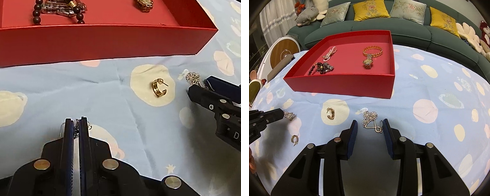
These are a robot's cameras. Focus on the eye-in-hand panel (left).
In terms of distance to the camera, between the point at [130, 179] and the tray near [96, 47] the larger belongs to the tray near [96, 47].
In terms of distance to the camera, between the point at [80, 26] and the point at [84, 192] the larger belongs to the point at [80, 26].
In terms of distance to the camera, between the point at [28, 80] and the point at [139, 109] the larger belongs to the point at [139, 109].
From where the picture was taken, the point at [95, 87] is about 179 mm away.
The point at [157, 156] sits 172 mm from the camera.
